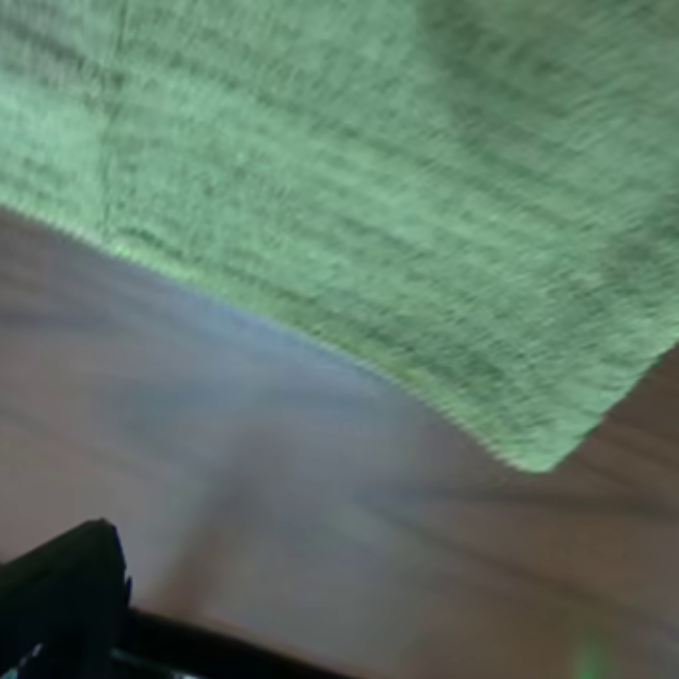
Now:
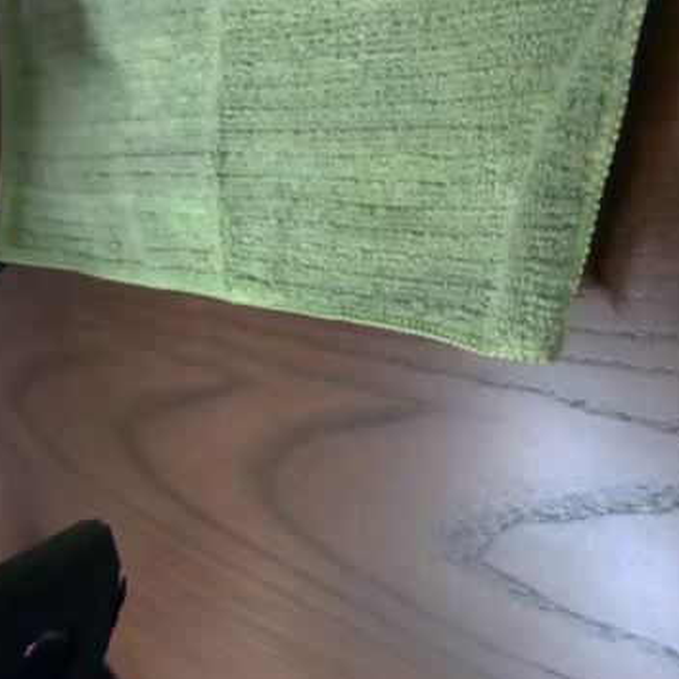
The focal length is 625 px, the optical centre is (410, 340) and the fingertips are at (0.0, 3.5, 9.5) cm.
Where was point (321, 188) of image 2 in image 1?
[285, 179]
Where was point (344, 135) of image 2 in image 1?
[342, 136]
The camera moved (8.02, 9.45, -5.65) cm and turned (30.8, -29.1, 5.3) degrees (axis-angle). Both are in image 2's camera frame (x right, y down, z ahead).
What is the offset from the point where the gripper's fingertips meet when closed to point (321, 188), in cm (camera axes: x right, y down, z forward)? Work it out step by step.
Match in image 1: (285, 179)
Lens distortion: small
With the camera's turn undone = (285, 179) rotated by (-30.8, 29.1, -5.3) degrees = (621, 528)
Parallax in y = 528 - 188 = 340 px
Pixels from centre = 528 - 340 = 188 px
Depth = (focal length * move down - pixels from centre * move ahead) / parallax = (625 * 9.45 - 188 * (-5.65)) / 340 = (5906.25 - (-1062.2)) / 340 = 6968.45 / 340 = 20.5 cm
Right of the camera = (x - centre x) * depth / focal length = (321 - 410) * 20.5 / 625 = -2.9 cm
Down from the camera = (y - centre y) * depth / focal length = (188 - 340) * 20.5 / 625 = -5.0 cm
Offset = (right, down, depth) - fingertips = (-2.9, -5.0, 20.5) - (0.0, 3.5, 9.5) = (-2.9, -8.5, 11.0) cm
Between the fingers? no
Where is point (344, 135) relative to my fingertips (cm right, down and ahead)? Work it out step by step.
Match in image 1: (342, 136)
Lens distortion: small
With the camera's turn undone = (342, 136) rotated by (-30.8, 29.1, -5.3) degrees = (676, 478)
Parallax in y = 478 - 135 = 343 px
Pixels from centre = 478 - 340 = 138 px
Depth = (focal length * move down - pixels from centre * move ahead) / parallax = (625 * 9.45 - 138 * (-5.65)) / 343 = (5906.25 - (-779.7)) / 343 = 6685.95 / 343 = 19.5 cm
Right of the camera = (x - centre x) * depth / focal length = (344 - 410) * 19.5 / 625 = -2.1 cm
Down from the camera = (y - centre y) * depth / focal length = (135 - 340) * 19.5 / 625 = -6.4 cm
Offset = (right, down, depth) - fingertips = (-2.1, -6.4, 19.5) - (0.0, 3.5, 9.5) = (-2.1, -9.9, 10.0) cm
Between the fingers? no
